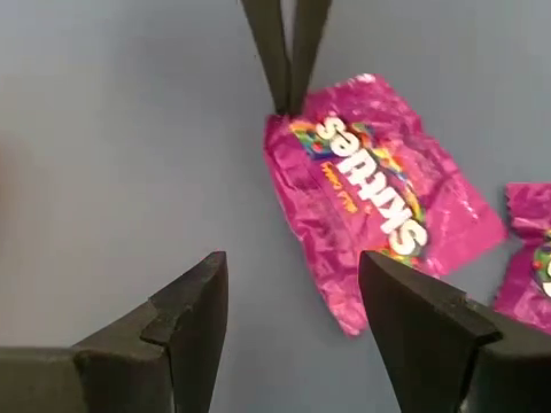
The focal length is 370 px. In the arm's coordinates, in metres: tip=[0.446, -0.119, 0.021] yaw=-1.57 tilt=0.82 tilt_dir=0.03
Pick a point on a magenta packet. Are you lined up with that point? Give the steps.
Magenta packet: at (377, 194)
Going straight down, the gripper lands at: (290, 293)
Error right in the picture ≈ 0.032 m
Error up in the picture ≈ 0.033 m
Picture right, in the arm's axes = (cos(yaw), sin(yaw)) = (cos(-1.57), sin(-1.57)) = (0.001, -1.000)
Picture up, in the arm's axes = (-sin(yaw), cos(yaw)) = (1.000, 0.001)
Move = error right · picture right + error up · picture up = 0.032 · (0.001, -1.000) + 0.033 · (1.000, 0.001) = (0.033, -0.032) m
Goal = tip + move = (0.446, -0.119) + (0.033, -0.032) = (0.479, -0.151) m
Length of the move = √(0.033² + (-0.032)²) = 0.046 m
Lined up (within 0.02 m)? 0.046 ≥ 0.02, so no
